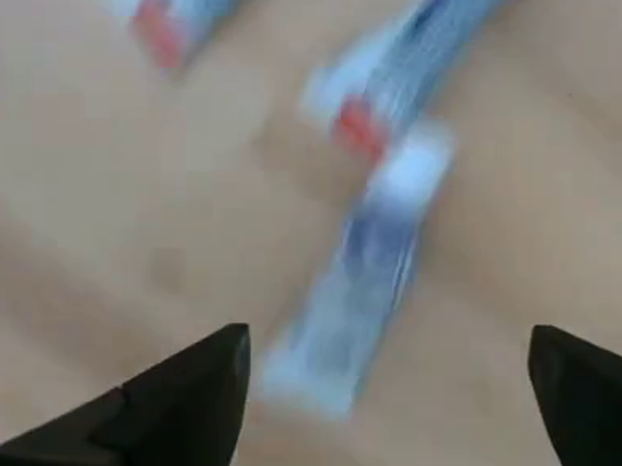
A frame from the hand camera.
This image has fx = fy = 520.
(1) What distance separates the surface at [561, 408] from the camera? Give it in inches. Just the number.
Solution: 3.5
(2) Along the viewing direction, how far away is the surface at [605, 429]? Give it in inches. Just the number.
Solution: 3.0
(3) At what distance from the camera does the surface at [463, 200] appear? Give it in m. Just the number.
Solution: 0.172
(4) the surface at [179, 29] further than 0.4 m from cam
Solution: Nope.
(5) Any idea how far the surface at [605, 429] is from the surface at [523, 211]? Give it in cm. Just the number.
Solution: 10.5
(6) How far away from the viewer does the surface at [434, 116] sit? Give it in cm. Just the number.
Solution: 16.9
